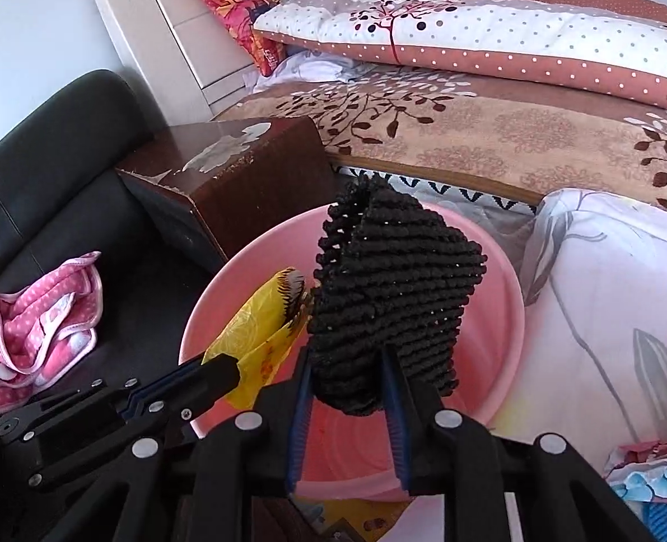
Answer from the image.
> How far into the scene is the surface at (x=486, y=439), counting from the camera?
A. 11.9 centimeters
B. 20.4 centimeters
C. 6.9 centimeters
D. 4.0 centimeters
C
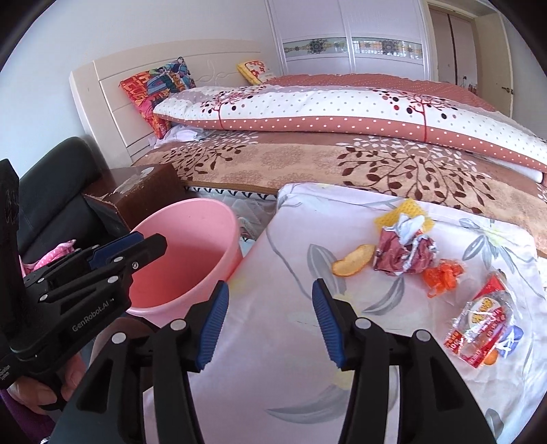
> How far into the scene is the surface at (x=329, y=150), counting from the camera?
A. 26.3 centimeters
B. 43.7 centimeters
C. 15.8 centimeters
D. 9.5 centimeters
B
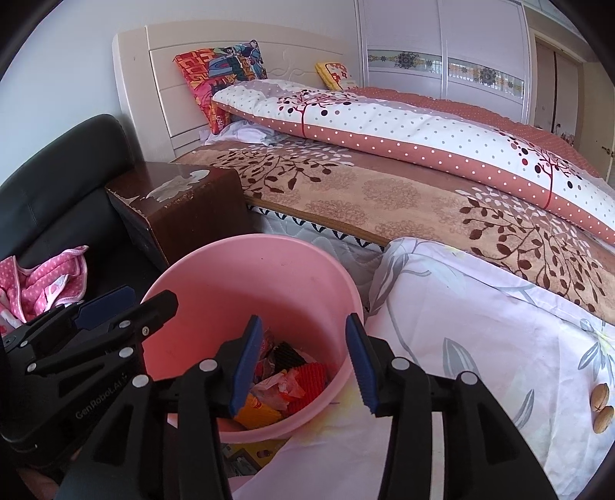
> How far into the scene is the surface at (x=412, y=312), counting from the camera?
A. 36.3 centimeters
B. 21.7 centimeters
B
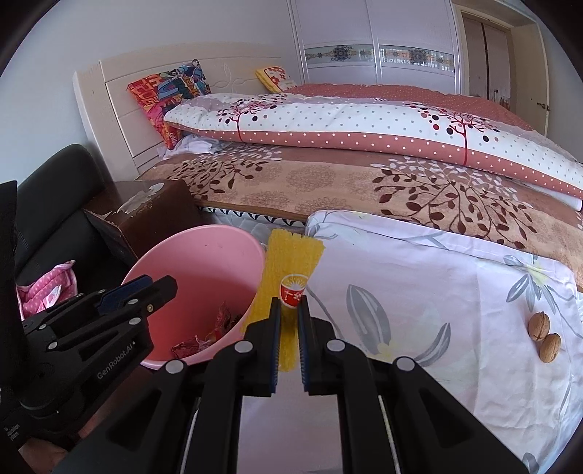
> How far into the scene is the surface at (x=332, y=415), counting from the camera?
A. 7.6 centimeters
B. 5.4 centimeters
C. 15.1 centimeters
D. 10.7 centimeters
C
